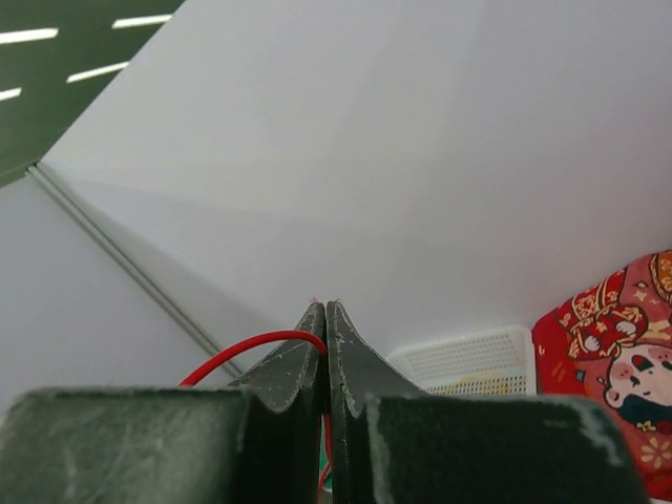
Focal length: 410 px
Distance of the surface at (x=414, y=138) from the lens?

approximately 70.4 cm

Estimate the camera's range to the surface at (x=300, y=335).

approximately 10.7 cm

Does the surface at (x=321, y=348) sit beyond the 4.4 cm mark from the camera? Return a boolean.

true

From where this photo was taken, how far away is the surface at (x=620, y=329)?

approximately 61.4 cm

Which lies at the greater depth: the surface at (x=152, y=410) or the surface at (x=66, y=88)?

the surface at (x=66, y=88)

